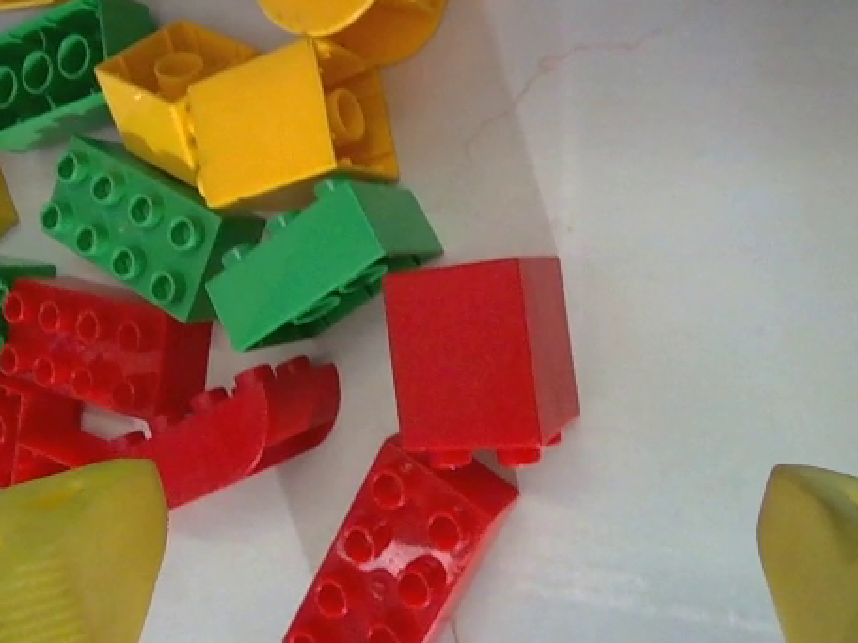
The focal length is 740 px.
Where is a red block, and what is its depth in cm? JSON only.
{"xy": [482, 354], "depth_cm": 15.1}
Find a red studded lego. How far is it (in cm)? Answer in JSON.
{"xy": [401, 583], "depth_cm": 16.8}
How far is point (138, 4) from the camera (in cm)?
22.2
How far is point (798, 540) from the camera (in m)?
0.085
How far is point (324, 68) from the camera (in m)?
0.178
